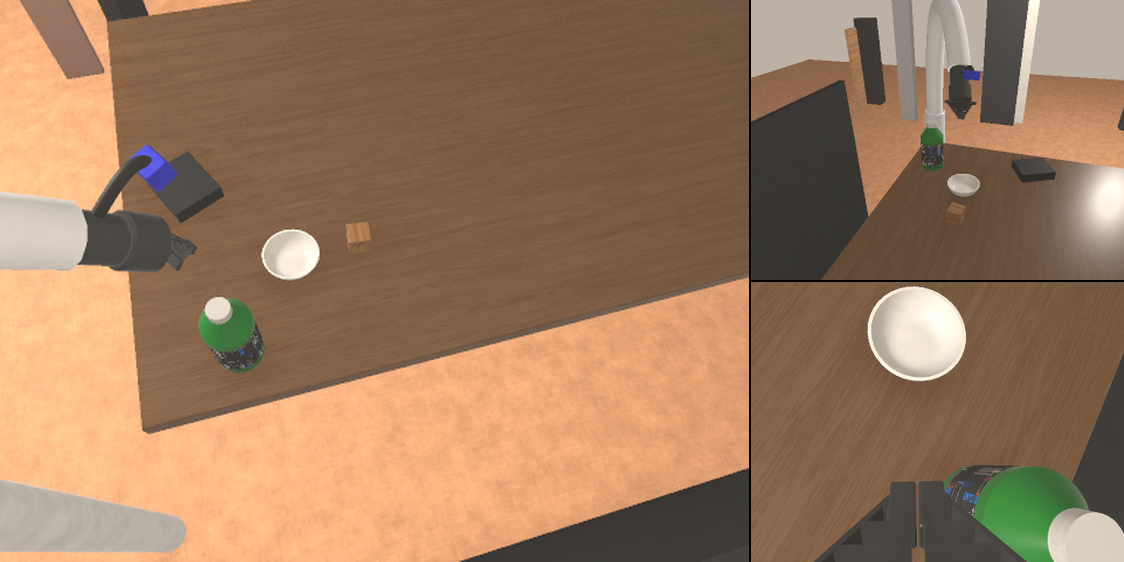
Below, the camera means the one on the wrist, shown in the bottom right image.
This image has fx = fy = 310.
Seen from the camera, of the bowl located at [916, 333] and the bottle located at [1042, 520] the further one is the bowl.
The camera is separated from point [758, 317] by 0.256 m.
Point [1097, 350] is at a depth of 0.334 m.
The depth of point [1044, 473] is 0.182 m.
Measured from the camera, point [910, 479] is 0.271 m away.
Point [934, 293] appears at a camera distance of 0.269 m.
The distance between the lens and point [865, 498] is 0.260 m.
